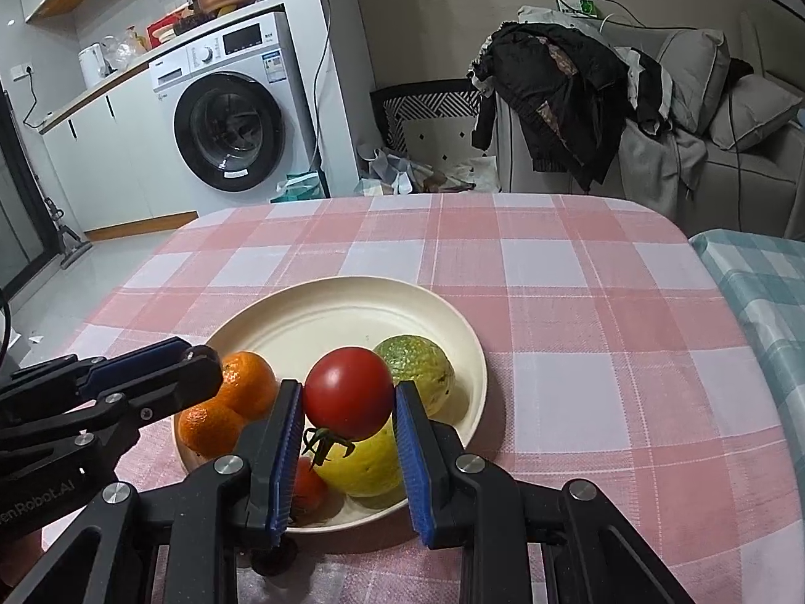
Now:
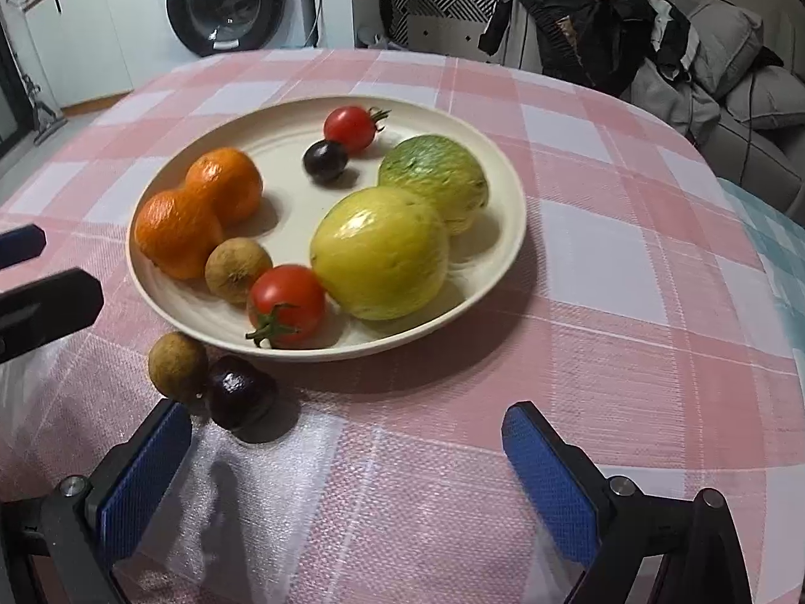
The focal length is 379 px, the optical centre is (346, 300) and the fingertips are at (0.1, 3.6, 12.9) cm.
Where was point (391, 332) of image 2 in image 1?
[374, 509]
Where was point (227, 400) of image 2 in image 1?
[262, 556]
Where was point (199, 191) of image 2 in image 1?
[225, 396]
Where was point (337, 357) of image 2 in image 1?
[338, 529]
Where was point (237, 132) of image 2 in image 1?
[250, 320]
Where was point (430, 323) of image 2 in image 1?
[402, 502]
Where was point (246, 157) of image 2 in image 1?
[258, 357]
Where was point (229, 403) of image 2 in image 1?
[265, 557]
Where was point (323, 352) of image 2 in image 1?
[328, 528]
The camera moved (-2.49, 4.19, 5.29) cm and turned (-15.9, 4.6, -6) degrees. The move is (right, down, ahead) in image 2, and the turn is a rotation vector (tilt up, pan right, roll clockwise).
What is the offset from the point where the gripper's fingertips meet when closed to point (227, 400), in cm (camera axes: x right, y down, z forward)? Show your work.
Same point in image 1: (262, 556)
Lens distortion: too large to triangulate
Estimated depth ≈ 12.9 cm
Right of the camera ≈ -4.3 cm
Down from the camera ≈ 3.6 cm
From the fingertips = (right, down, depth) − fingertips = (-4.3, 3.6, 12.9) − (0.1, 3.6, 12.9) = (-4.4, 0.0, 0.0) cm
Between the fingers? maybe
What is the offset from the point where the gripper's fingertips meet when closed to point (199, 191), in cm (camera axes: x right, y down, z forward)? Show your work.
Same point in image 1: (225, 396)
Lens distortion: too large to triangulate
Estimated depth ≈ 17.5 cm
Right of the camera ≈ -7.4 cm
Down from the camera ≈ -5.5 cm
From the fingertips = (right, down, depth) − fingertips = (-7.4, -5.5, 17.5) − (0.1, 3.6, 12.9) = (-7.5, -9.1, 4.6) cm
Between the fingers? no
